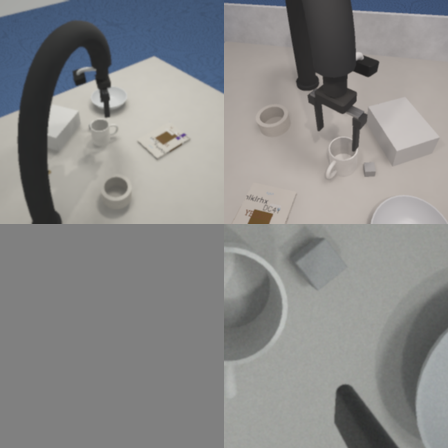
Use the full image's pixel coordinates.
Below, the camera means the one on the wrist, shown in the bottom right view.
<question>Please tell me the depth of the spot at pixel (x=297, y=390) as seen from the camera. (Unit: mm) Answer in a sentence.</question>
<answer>In camera coordinates, the spot at pixel (x=297, y=390) has a depth of 322 millimetres.</answer>
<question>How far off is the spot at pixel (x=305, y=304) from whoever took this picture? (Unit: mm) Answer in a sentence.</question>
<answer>The spot at pixel (x=305, y=304) lies at roughly 301 millimetres from the camera.</answer>
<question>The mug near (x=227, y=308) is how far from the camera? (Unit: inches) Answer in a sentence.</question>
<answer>From the viewpoint of this photo, the mug near (x=227, y=308) is 11.0 inches away.</answer>
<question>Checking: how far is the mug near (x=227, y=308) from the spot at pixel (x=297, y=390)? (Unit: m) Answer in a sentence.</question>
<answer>The Euclidean distance from the mug near (x=227, y=308) to the spot at pixel (x=297, y=390) measures 0.097 metres.</answer>
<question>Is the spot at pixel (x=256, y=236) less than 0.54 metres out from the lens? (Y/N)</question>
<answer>Y</answer>
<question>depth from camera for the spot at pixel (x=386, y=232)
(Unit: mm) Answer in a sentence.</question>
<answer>The distance from the camera to the spot at pixel (x=386, y=232) is 302 millimetres.</answer>
